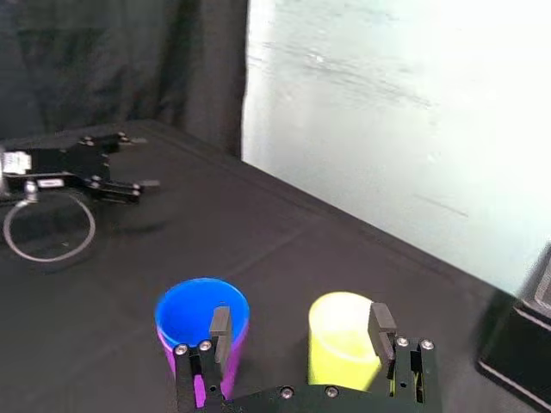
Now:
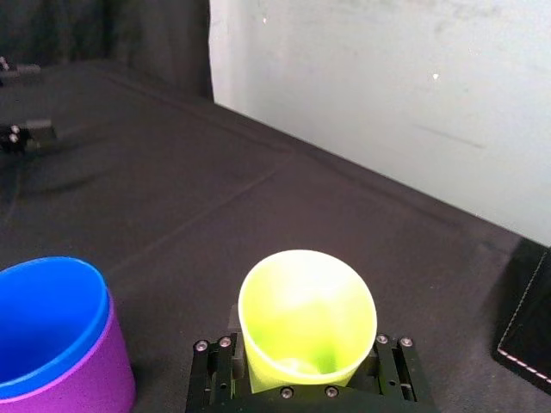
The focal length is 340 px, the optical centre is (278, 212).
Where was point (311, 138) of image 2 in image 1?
[322, 197]
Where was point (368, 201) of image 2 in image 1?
[381, 255]
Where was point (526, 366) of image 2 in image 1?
[500, 377]
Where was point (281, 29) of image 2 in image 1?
[302, 107]
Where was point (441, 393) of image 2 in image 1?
[442, 392]
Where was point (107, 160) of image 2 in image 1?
[174, 209]
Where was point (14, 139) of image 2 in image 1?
[136, 194]
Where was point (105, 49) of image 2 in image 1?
[155, 112]
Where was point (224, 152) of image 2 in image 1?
[266, 209]
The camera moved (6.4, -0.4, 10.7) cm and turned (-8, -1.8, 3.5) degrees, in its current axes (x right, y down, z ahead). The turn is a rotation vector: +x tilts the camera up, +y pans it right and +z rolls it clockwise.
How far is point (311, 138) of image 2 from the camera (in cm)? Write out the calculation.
In image 1: (322, 197)
Lens distortion: small
With the camera's turn undone = (322, 197) rotated by (8, 1.8, -3.5) degrees = (331, 146)
Parallax in x = 331 - 311 = 20 px
Pixels from centre = 331 - 278 = 53 px
Depth = (focal length · move right - pixels from centre · move ahead) / parallax = (340 · 6.4 - 53 · 10.7) / 20 = (2176 - 567.1) / 20 = 1608.9 / 20 = 80.4 cm
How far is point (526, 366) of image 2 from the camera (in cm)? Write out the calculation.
In image 1: (500, 377)
Lens distortion: small
With the camera's turn undone = (500, 377) rotated by (8, 1.8, -3.5) degrees = (511, 311)
Parallax in y = 311 - 366 = -55 px
Pixels from centre = 311 - 212 = 99 px
Depth = (focal length · move down - pixels from centre · move ahead) / parallax = (340 · (-0.4) - 99 · 10.7) / (-55) = (-136 - 1059.3) / (-55) = -1195.3 / (-55) = 21.7 cm
